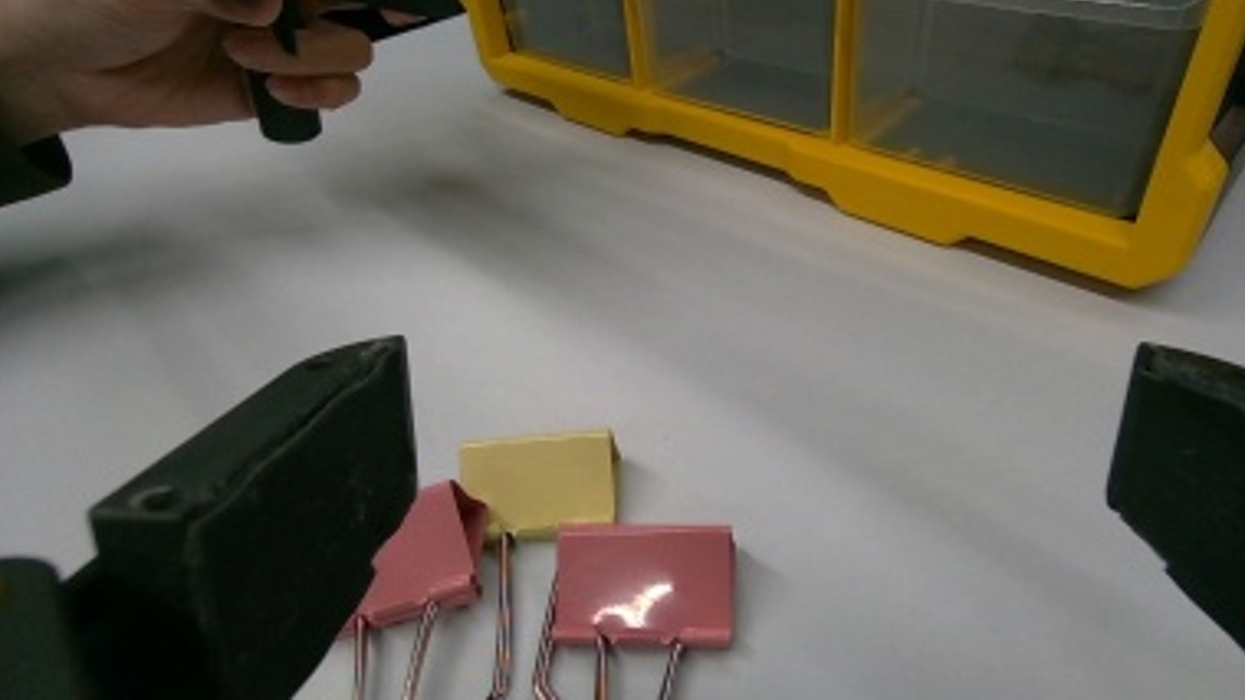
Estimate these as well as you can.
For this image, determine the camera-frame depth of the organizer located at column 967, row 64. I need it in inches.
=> 10.0 inches
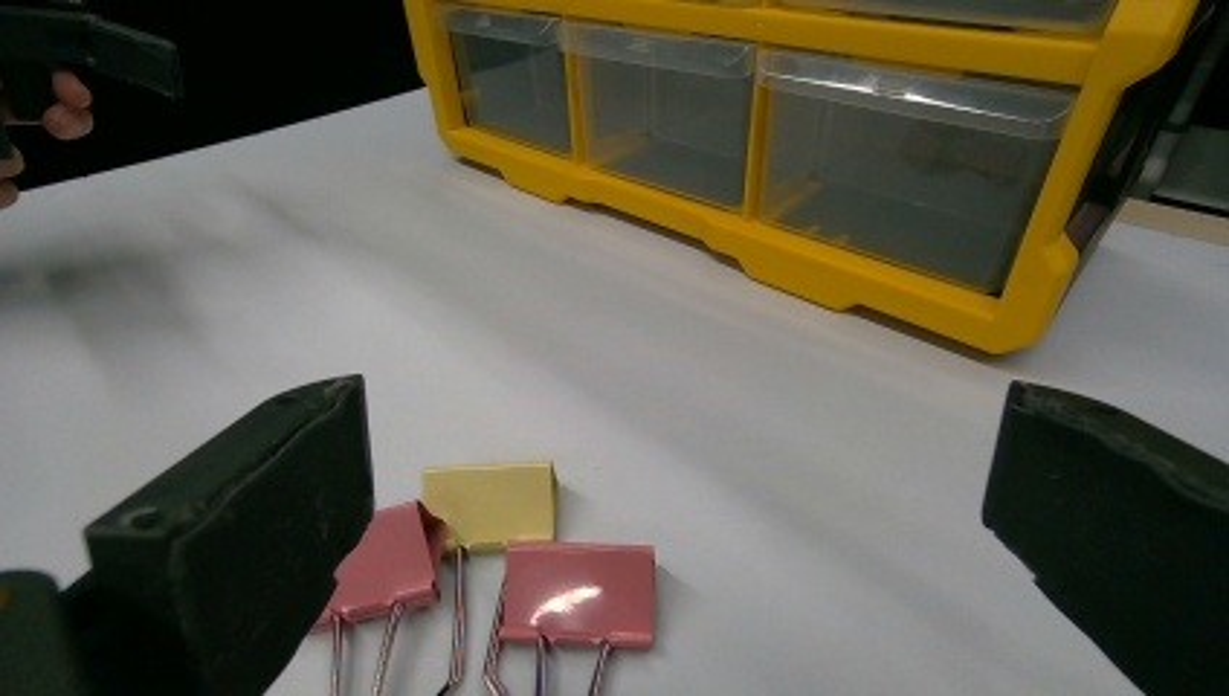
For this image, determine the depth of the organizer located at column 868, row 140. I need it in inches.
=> 10.1 inches
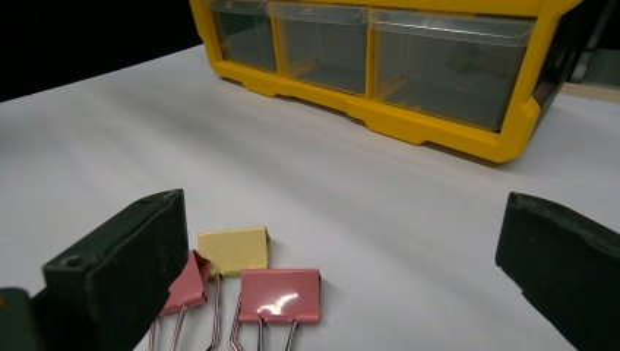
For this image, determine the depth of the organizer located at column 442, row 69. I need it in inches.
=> 9.7 inches
